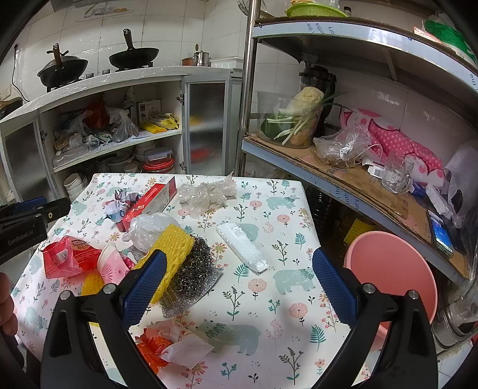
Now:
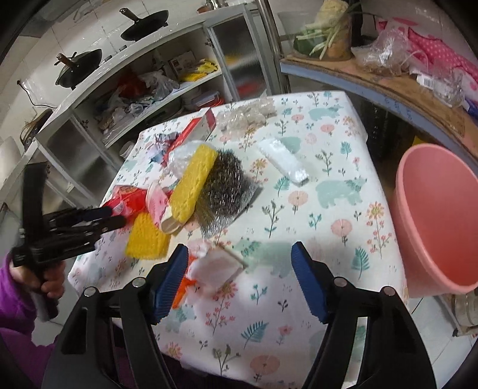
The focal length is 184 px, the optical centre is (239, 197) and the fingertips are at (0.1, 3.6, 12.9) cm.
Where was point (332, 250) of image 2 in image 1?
[291, 329]
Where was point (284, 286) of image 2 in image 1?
[253, 362]
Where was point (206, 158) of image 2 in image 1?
[185, 244]
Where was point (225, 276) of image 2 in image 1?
[198, 357]
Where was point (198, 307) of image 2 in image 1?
[167, 381]
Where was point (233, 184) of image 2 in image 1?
[202, 270]
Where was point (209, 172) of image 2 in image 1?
[185, 259]
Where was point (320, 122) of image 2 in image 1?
[277, 212]
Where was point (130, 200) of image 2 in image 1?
[82, 259]
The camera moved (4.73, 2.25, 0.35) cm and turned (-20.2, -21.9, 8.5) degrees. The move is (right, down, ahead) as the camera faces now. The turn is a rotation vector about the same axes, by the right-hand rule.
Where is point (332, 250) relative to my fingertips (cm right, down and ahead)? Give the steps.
In image 1: (291, 329)
Lens distortion: too large to triangulate
Depth by eye: about 15.8 cm
Right of the camera: about 9.0 cm
Down from the camera: about 5.2 cm
From the fingertips = (right, down, depth) - fingertips = (9.0, 5.2, 15.8) - (0.1, 3.6, 12.9) = (8.9, 1.6, 2.9) cm
Would closing now pinch that exact spot? no
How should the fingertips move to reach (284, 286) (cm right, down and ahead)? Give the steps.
In image 1: (253, 362)
Lens distortion: large, but it mostly cancels out here
Corrected for the turn = (253, 362) rotated by (20.2, 21.9, -8.5) degrees = (337, 274)
Parallax in x = 337 - 284 = 53 px
Pixels from centre = 337 - 239 = 98 px
Depth = (focal length * move right - pixels from centre * move ahead) / parallax = (184 * 4.73 - 98 * 0.35) / 53 = (870.32 - 34.3) / 53 = 836.02 / 53 = 15.8 cm
Right of the camera: about 4.3 cm
Down from the camera: about 8.6 cm
From the fingertips = (right, down, depth) - fingertips = (4.3, 8.6, 15.8) - (0.1, 3.6, 12.9) = (4.2, 5.0, 2.9) cm
Would closing now pinch that exact spot? no
